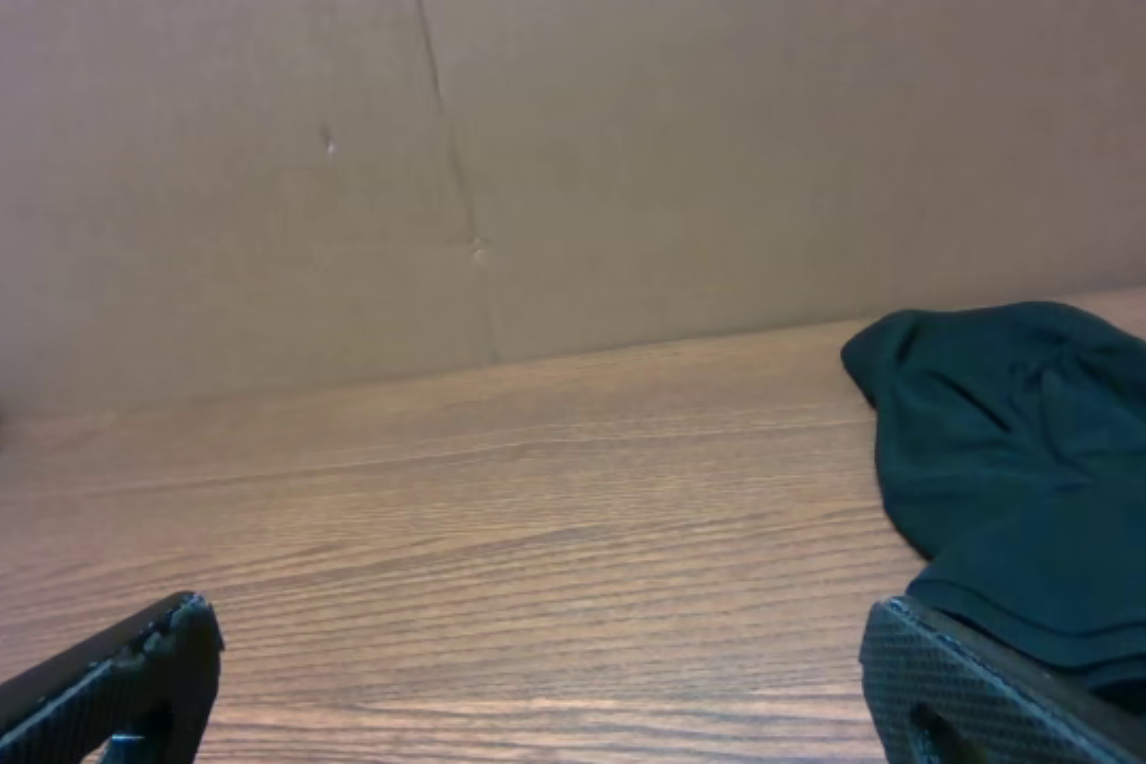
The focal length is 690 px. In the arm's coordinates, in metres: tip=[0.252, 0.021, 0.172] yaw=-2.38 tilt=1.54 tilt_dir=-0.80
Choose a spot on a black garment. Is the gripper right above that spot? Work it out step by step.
Black garment: at (1051, 436)
Where the gripper would land: below the picture
Offset right in the picture ≈ 0.259 m
Offset up in the picture ≈ 0.262 m
Picture right, in the arm's axes = (cos(yaw), sin(yaw)) = (cos(-2.38), sin(-2.38)) = (-0.724, -0.690)
Picture up, in the arm's axes = (-sin(yaw), cos(yaw)) = (0.690, -0.724)
Move = offset right × picture right + offset up × picture up = 0.259 × (-0.724, -0.690) + 0.262 × (0.690, -0.724) = (-0.007, -0.368) m
Goal = tip + move = (0.252, 0.021) + (-0.007, -0.368) = (0.245, -0.347) m
Length of the move = √((-0.007)² + (-0.368)²) = 0.368 m
Lined up (within 0.02 m)? 0.368 ≥ 0.02, so no
